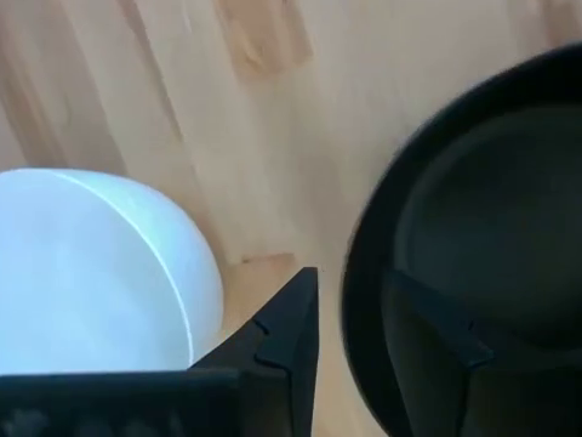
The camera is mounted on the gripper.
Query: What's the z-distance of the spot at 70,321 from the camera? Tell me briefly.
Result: Roughly 28.6cm from the viewpoint.
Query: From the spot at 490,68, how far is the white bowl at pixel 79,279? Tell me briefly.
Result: 28.0cm
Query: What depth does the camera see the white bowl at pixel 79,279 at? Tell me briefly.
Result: Close to 28.0cm.
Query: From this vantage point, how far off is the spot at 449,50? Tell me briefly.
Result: 17.2cm or so.
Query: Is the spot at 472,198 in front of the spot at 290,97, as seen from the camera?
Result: Yes
